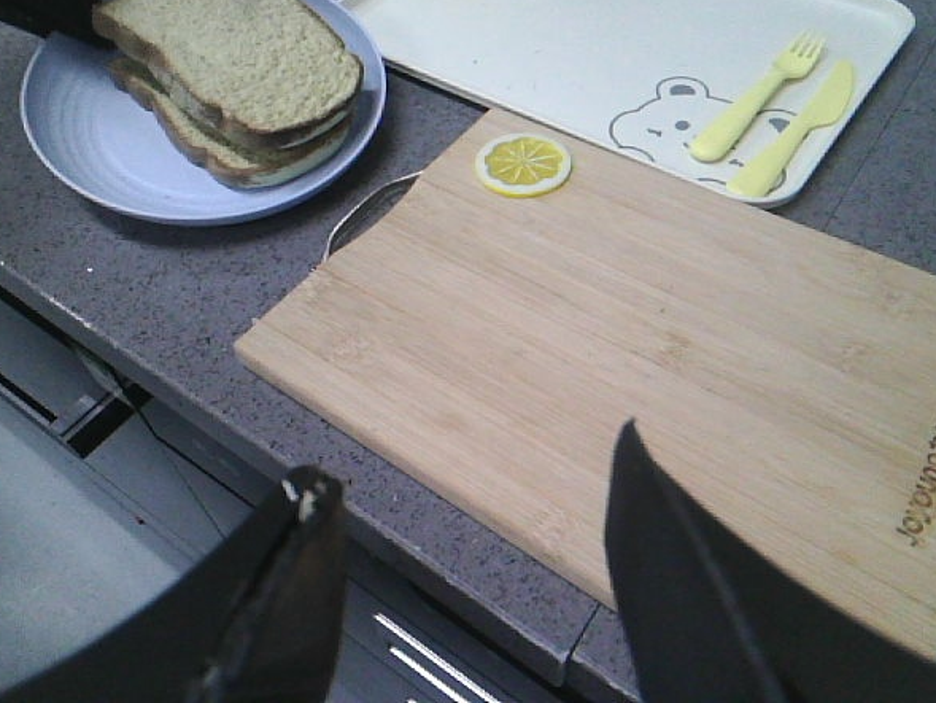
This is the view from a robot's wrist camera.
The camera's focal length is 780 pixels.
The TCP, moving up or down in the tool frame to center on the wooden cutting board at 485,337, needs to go 84 millimeters down.
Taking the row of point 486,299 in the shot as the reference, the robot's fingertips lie below it.
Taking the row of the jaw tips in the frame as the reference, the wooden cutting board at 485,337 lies above it.
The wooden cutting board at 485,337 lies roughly 279 millimeters from the fingertips.
